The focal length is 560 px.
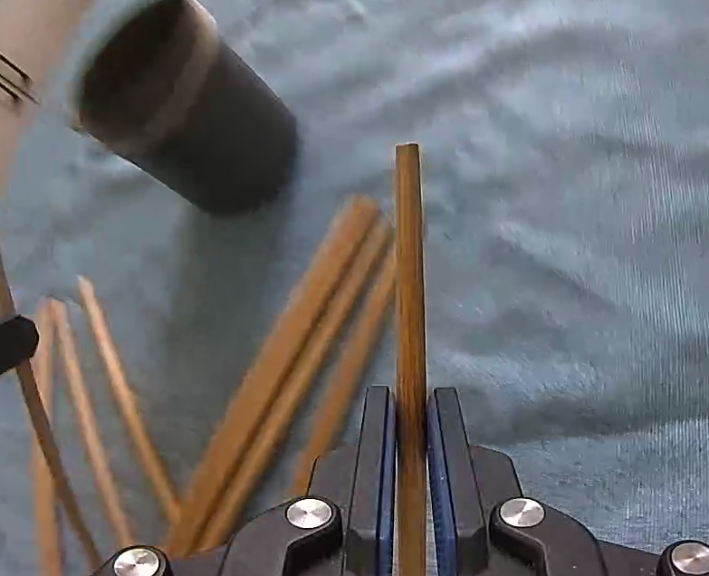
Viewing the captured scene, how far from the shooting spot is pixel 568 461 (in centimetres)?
17.9

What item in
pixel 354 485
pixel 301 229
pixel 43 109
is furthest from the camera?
pixel 43 109

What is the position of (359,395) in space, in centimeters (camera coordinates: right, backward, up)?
(0.2, -22.6, -4.4)

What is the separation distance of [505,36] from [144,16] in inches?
7.26

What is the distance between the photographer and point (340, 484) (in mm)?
89

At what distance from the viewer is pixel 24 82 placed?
3.396 ft

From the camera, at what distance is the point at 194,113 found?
229mm

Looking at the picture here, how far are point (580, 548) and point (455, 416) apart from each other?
0.141ft

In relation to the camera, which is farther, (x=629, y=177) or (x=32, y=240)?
(x=32, y=240)

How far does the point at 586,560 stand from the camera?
0.07m

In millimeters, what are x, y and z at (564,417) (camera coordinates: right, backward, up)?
(74, -185, -47)

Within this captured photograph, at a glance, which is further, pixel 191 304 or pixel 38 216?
pixel 38 216

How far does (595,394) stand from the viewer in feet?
0.60

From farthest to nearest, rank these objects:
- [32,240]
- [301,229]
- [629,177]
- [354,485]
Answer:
[32,240] → [301,229] → [629,177] → [354,485]

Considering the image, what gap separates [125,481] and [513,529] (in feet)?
0.83

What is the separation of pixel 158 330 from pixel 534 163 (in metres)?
0.21

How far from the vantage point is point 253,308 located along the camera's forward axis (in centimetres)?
26.8

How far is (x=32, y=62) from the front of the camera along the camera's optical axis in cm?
104.6

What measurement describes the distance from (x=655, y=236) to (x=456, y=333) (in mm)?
87

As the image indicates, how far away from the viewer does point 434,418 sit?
4.40 inches

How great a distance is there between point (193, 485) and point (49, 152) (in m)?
0.36

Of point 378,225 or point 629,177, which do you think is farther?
point 378,225

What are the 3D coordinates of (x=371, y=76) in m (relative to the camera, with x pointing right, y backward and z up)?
(0.008, -0.287, 0.114)
